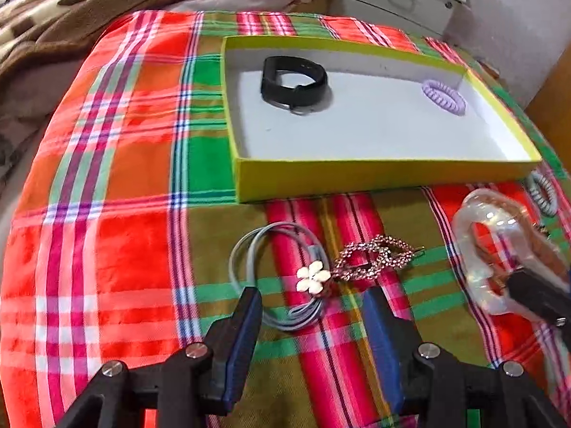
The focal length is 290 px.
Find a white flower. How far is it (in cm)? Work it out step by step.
Location: (314, 274)
Edges: (297, 290), (324, 269)
Apparent size = √((324 - 297)² + (290 - 269)²) = 34 px
Actual size ≈ 1.7 cm
Distance from the camera = focal length × actual size / apparent size = 290 × 1.7 / 34 = 14.5 cm
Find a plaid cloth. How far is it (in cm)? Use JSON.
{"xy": [128, 220], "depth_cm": 13.5}
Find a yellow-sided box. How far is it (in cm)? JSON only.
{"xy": [375, 132], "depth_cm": 21.5}
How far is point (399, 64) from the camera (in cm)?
26.8
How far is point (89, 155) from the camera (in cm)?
15.0
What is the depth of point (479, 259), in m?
0.14
